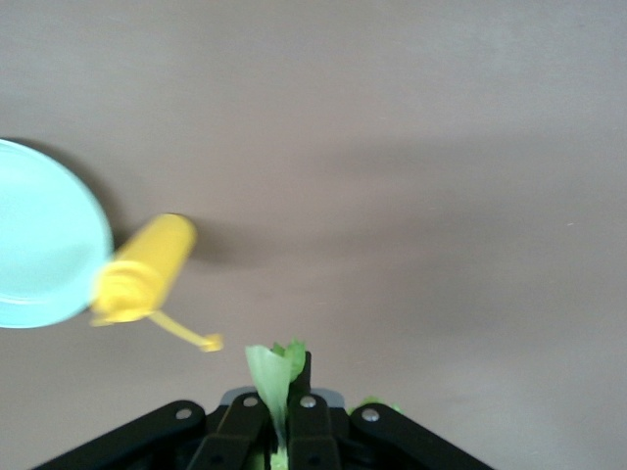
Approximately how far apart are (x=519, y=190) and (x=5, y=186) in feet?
1.803

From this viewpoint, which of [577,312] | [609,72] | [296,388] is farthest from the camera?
[577,312]

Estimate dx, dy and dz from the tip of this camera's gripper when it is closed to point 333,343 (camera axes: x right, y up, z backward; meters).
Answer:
(0.033, -0.076, -0.318)

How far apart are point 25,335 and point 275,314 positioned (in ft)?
0.937

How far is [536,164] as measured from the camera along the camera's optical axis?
43.4cm

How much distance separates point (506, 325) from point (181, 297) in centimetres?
42.0

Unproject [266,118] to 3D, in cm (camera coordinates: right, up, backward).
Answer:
(-4.9, 11.9, -38.3)

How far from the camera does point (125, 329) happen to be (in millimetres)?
443

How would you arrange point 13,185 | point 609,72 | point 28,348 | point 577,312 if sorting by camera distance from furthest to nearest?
point 577,312 → point 28,348 → point 609,72 → point 13,185

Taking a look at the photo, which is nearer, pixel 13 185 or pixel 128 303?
pixel 128 303

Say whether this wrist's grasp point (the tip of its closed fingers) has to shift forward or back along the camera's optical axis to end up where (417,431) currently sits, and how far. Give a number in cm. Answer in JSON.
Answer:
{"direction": "back", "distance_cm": 6.1}

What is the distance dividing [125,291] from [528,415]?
595 millimetres

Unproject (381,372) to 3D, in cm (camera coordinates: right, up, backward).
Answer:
(8.8, -18.2, -50.7)

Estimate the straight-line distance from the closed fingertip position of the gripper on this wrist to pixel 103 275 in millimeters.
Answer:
186

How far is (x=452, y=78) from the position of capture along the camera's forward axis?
391 millimetres

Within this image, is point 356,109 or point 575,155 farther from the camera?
point 575,155

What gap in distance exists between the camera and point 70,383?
457 mm

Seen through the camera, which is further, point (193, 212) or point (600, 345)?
point (600, 345)

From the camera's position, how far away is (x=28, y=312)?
1.330 feet

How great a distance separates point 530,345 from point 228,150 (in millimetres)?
475

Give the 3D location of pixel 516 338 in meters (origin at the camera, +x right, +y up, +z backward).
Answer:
(0.275, -0.140, -0.516)

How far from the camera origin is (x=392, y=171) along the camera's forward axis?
41.7 centimetres

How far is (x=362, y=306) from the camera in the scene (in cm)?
46.9

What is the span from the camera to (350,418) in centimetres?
11.1

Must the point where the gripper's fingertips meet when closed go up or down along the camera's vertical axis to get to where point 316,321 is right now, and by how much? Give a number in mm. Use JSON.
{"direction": "down", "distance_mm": 45}

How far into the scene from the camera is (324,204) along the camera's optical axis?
16.51 inches

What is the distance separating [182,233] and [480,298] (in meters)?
0.371
